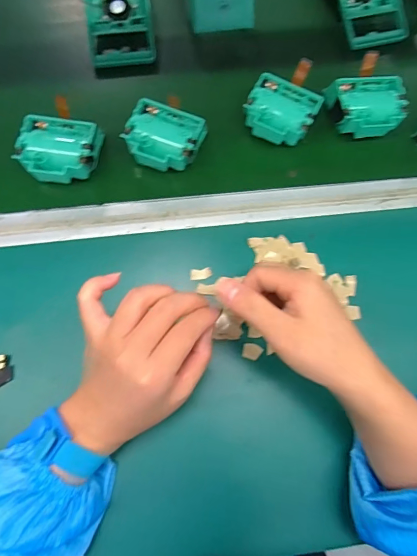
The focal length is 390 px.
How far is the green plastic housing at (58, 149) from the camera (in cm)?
41.6
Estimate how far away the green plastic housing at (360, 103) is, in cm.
44.7
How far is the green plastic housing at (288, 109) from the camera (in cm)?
44.4
